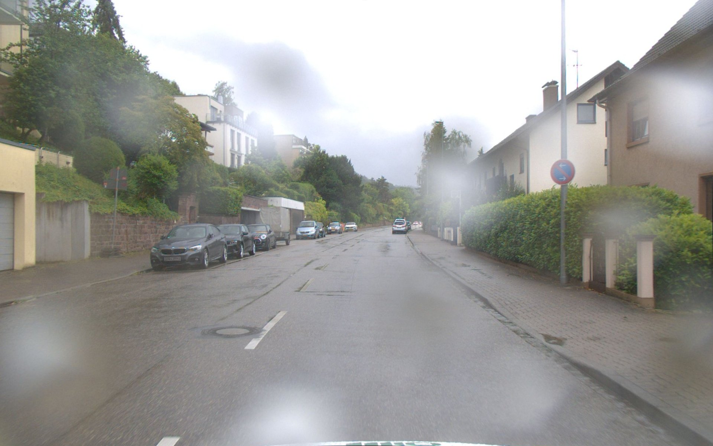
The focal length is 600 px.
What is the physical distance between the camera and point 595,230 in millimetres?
13425

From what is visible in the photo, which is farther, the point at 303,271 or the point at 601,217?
the point at 303,271

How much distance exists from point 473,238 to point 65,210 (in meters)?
17.4

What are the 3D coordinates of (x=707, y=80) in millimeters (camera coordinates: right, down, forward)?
(9830, -3754, 17061)

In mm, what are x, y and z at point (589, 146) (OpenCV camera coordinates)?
(14749, -4498, 39015)

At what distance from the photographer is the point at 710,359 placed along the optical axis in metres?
6.40

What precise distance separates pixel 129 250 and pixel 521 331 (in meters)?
22.2

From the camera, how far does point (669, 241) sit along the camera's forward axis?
35.3 feet

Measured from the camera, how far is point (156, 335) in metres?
8.27

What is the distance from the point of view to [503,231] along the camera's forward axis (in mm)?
21476

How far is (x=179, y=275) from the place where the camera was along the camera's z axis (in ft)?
64.9

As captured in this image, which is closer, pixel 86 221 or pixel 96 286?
pixel 96 286

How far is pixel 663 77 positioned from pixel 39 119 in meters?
25.4

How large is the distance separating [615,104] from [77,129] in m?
25.8

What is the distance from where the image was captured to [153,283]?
16036 mm

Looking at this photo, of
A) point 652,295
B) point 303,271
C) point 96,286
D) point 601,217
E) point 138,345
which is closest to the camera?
point 138,345

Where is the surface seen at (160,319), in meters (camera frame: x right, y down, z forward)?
(-3.24, 1.53, 9.63)

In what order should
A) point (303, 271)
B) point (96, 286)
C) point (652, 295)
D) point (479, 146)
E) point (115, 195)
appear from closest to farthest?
point (652, 295) → point (96, 286) → point (303, 271) → point (115, 195) → point (479, 146)

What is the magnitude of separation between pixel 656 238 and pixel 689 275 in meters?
0.93

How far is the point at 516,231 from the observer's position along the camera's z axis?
63.0 ft

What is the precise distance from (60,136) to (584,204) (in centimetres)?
2621

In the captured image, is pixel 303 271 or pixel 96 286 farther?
pixel 303 271

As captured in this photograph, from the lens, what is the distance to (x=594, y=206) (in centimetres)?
1358
